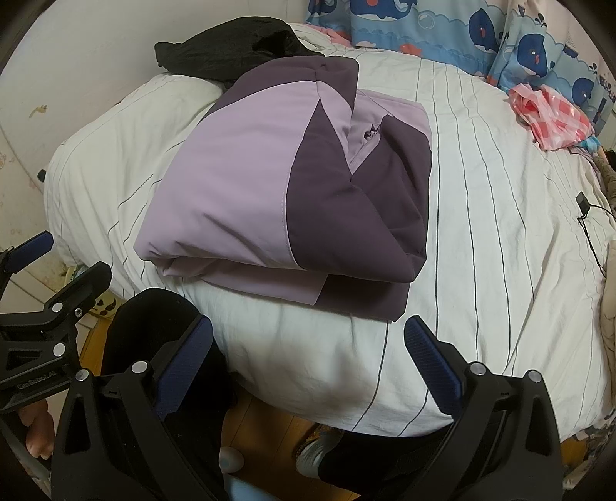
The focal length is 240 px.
- farther from lens, the spot at x=309, y=78 or the spot at x=255, y=142: The spot at x=309, y=78
- the spot at x=504, y=309 distance from lens: 208 millimetres
- the spot at x=436, y=220 depth (from camera): 286 millimetres
- the spot at x=309, y=78–the spot at x=446, y=304 distance: 290 millimetres
- the spot at x=446, y=304 camera range: 222 millimetres
